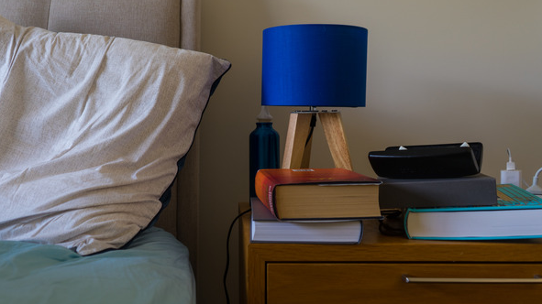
Roughly how long would you say the red book at 318,193 is? [centimeters] No need to be exact. Format: JSON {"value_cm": 20}
At what distance from the camera does the teal green book at 484,219 appear? [centimeters] No need to be exact. Format: JSON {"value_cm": 115}
The table lamp width? [centimeters] No need to be exact. Format: JSON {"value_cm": 19}
